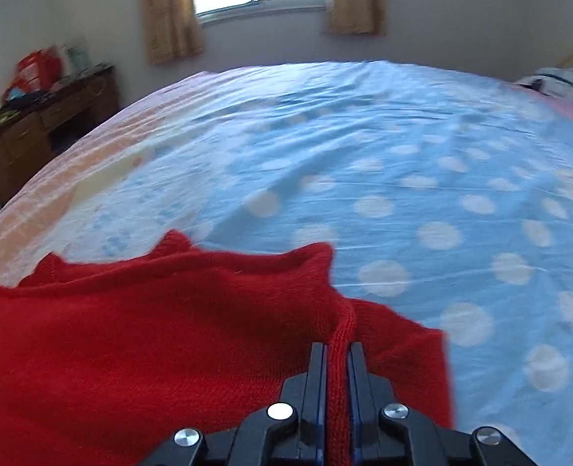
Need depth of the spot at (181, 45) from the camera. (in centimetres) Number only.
166.1

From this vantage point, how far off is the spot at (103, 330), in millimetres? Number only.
147

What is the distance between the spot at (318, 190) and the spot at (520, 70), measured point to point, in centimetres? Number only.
220.3

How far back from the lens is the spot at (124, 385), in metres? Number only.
0.116

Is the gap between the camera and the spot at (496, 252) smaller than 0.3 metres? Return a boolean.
true

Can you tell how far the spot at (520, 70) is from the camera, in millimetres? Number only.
1398

